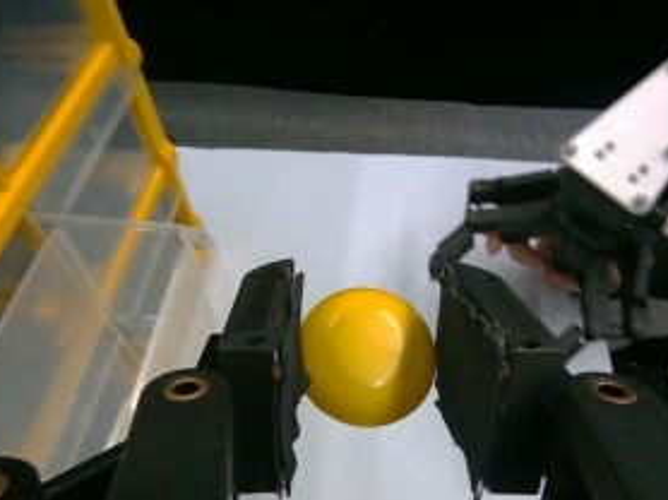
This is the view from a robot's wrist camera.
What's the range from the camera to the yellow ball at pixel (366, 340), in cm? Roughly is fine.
9 centimetres
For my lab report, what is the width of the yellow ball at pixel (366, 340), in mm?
23 millimetres
